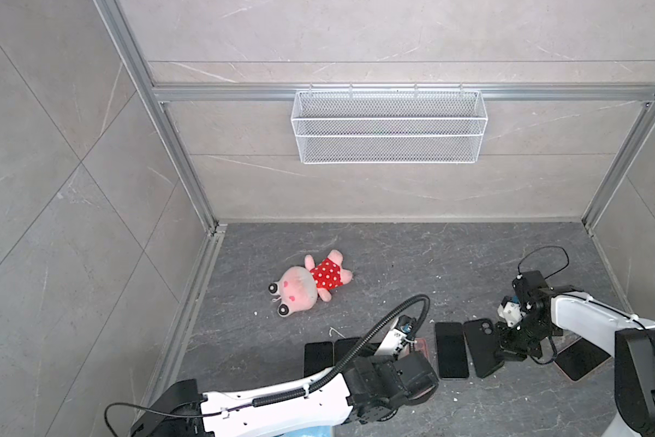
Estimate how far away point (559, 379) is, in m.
0.92
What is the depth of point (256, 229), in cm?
121.7
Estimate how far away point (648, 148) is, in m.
1.03
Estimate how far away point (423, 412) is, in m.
0.87
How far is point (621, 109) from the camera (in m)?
1.00
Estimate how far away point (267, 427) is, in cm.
46.3
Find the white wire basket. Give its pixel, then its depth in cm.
(400, 131), 102.6 cm
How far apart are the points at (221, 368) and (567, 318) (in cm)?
75.1
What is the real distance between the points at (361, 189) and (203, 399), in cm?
82.7
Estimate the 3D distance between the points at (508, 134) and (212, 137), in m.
0.78
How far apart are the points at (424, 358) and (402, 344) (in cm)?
9.0
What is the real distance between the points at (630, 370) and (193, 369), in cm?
87.6
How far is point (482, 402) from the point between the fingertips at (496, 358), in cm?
10.9
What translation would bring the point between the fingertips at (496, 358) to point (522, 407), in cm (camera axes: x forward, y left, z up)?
-5.5, -4.1, -9.5
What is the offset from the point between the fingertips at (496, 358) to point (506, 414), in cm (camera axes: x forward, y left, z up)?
-6.4, -0.3, -10.6
